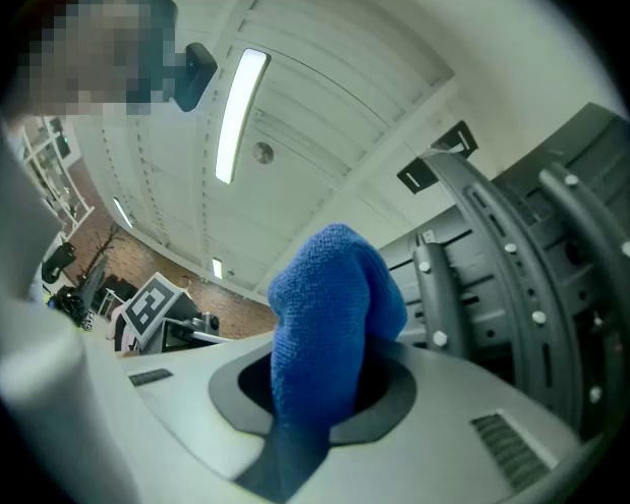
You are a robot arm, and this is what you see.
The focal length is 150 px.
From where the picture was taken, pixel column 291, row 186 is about 1.667 metres away.
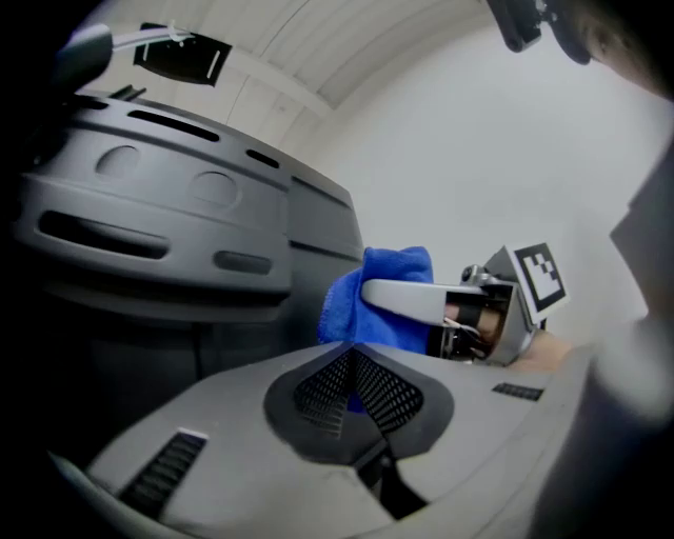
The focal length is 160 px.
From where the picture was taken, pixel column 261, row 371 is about 0.066 metres away.
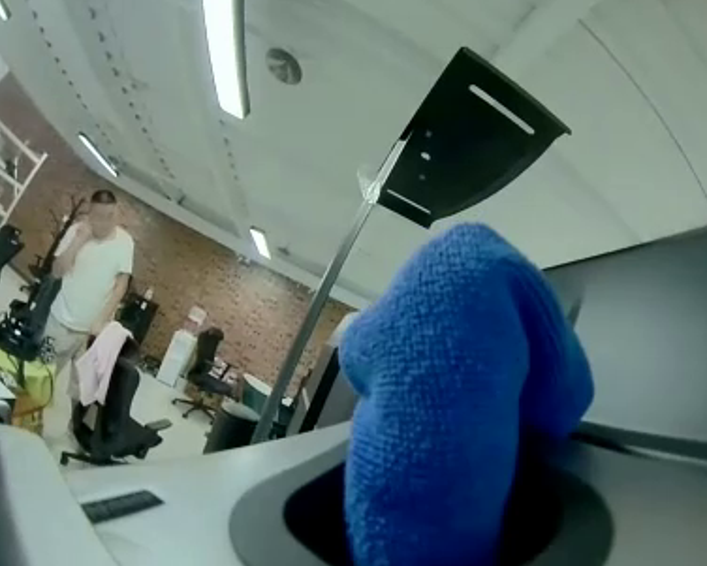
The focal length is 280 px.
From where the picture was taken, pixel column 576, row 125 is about 0.832 metres away.
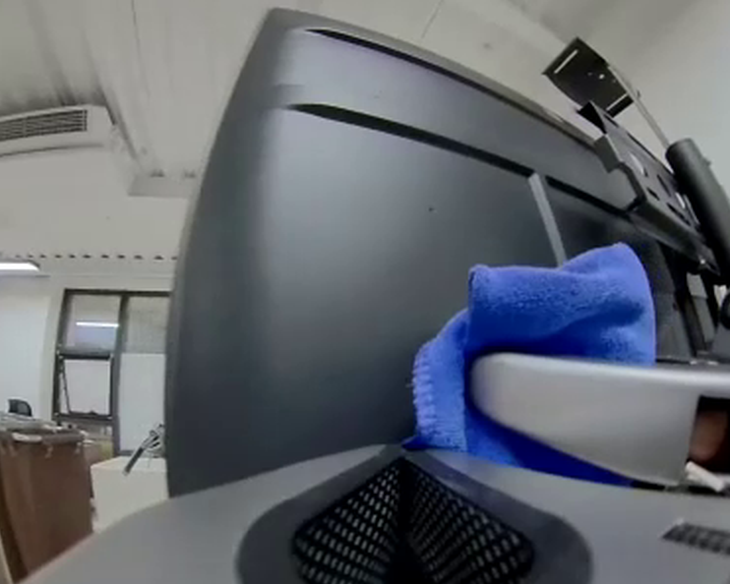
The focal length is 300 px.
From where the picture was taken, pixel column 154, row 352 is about 3.037 metres away.
